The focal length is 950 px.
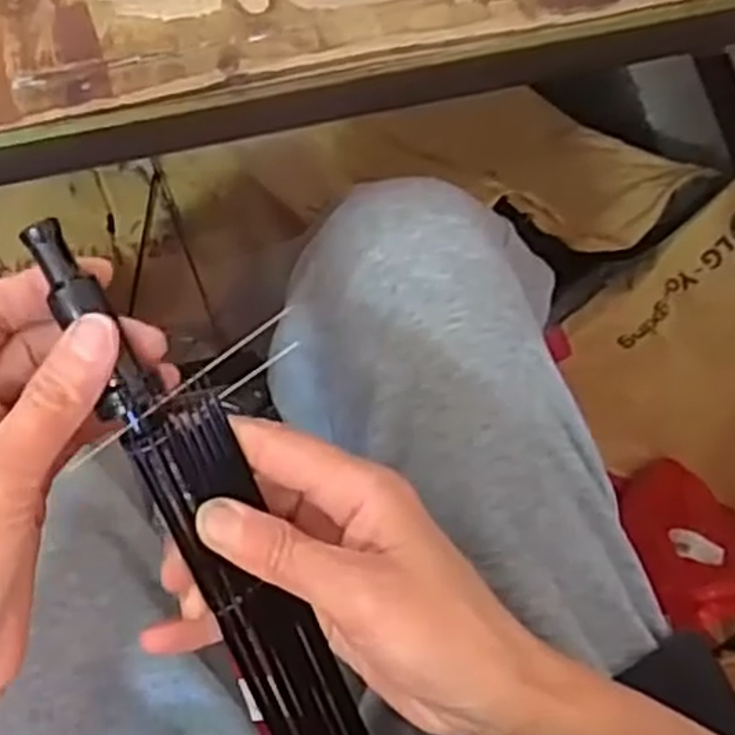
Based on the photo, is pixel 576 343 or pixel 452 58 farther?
pixel 576 343

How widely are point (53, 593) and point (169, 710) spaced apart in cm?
8.5

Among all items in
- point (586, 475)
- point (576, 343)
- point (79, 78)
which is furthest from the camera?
point (576, 343)

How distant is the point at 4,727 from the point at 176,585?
0.521 feet

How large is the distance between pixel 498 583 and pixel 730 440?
65.7 cm

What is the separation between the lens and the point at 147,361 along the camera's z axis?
305mm

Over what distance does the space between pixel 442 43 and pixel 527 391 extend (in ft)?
0.54

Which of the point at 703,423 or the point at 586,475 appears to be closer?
the point at 586,475

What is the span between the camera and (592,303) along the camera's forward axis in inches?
39.06

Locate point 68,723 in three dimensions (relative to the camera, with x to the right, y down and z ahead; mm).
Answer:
(-135, 160, 406)

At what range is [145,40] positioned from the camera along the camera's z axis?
413mm

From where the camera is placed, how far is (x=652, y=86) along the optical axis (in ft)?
3.92

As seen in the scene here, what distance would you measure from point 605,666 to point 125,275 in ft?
2.66

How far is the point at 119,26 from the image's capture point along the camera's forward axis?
1.353 feet

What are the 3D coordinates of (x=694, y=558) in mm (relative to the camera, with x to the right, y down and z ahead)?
(312, 189, 994)

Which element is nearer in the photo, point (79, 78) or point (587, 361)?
point (79, 78)

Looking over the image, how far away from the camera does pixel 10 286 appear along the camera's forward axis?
0.30 metres

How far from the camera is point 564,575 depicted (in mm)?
463

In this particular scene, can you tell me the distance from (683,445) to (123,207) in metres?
0.69

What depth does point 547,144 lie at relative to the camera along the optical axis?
1057 mm

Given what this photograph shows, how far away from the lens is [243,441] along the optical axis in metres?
0.32

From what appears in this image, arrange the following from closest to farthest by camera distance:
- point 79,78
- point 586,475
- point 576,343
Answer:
1. point 79,78
2. point 586,475
3. point 576,343

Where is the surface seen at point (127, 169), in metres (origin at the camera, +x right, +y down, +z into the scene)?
(-0.301, -0.246, 1.143)
